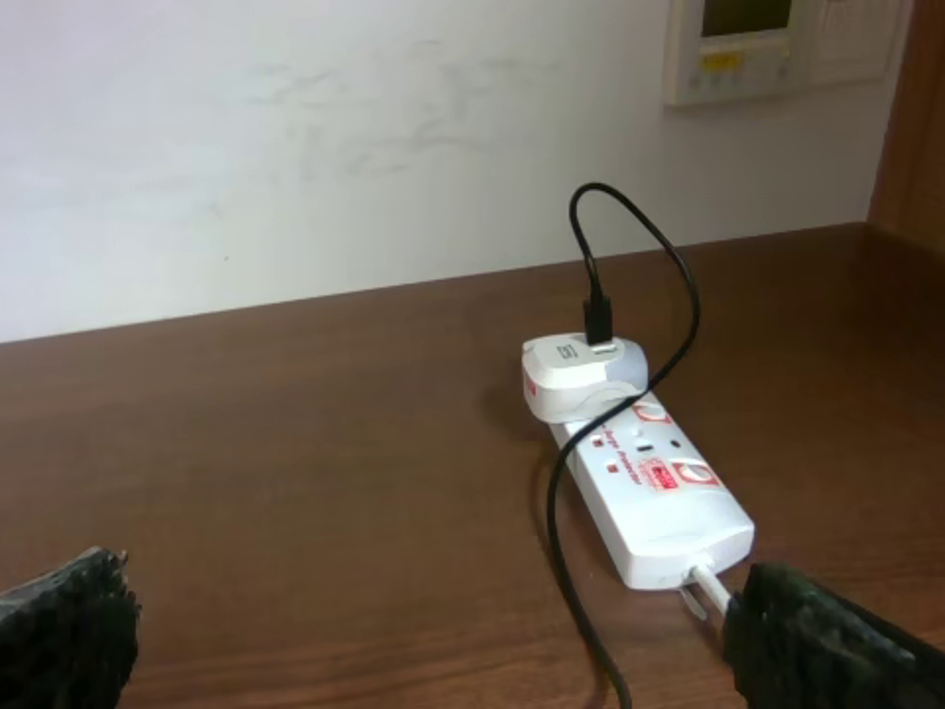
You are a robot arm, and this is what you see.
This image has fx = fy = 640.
Give the lateral move that would center the gripper on the white plug adapter at column 579, row 375. (in centimetres) A rough figure will do. Format: JSON Count right as positive.

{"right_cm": 8}

Estimate the left/right move needed to align the gripper with the charger at column 599, row 314. (in centimetres) A rough figure will do. Format: JSON Positive means right.

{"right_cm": 9}

how much further forward from the fingertips to the white plug adapter at column 579, row 375
(in centimetres) A rough figure will do. Format: JSON

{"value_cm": 26}

By how much should the gripper move forward to bring its tips level with the charger at column 599, row 314 (centimetres)? A rough figure will do. Format: JSON

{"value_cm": 28}

